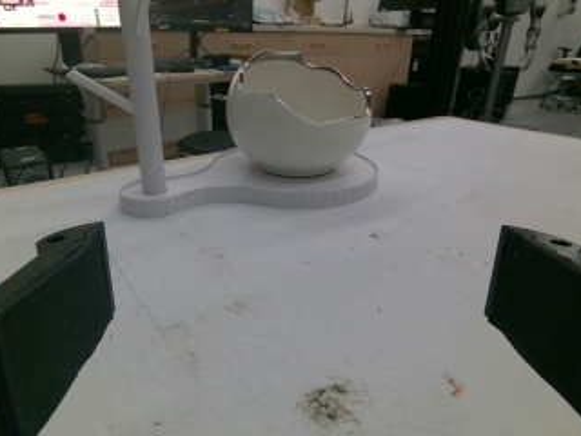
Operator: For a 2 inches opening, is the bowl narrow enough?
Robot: no
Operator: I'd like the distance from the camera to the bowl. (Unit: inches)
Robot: Close to 12.9 inches.
